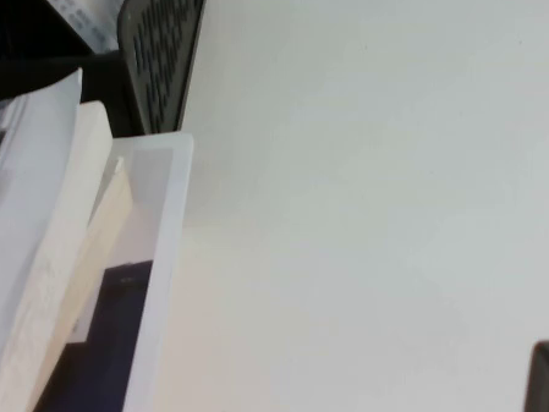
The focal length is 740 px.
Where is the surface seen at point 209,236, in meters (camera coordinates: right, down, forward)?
(-0.033, 0.015, 0.374)

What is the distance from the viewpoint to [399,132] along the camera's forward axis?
0.425 metres

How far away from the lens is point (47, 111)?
0.298 metres

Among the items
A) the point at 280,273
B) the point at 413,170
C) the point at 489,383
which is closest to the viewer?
the point at 489,383

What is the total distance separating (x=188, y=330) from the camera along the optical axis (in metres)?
0.331

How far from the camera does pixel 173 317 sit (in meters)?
0.337

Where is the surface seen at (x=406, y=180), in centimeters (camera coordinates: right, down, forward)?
(7.1, -1.4, 39.4)

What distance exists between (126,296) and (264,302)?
76mm

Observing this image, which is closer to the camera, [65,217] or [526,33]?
[65,217]

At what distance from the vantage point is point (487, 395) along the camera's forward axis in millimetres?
294

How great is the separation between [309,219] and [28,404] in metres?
0.173

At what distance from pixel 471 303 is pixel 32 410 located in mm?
186

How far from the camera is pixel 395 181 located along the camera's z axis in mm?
394

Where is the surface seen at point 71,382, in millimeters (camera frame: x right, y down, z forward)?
(-69, 60, 258)

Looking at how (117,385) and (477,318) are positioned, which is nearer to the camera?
(117,385)

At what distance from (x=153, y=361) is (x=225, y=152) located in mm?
186

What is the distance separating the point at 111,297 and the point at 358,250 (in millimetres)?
127

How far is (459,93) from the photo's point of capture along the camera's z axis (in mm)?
450

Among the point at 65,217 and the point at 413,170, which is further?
the point at 413,170

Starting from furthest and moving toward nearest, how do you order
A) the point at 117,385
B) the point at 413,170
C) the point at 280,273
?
the point at 413,170
the point at 280,273
the point at 117,385

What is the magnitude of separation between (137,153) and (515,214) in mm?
187

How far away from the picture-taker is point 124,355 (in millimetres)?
264

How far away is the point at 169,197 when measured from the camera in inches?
12.80
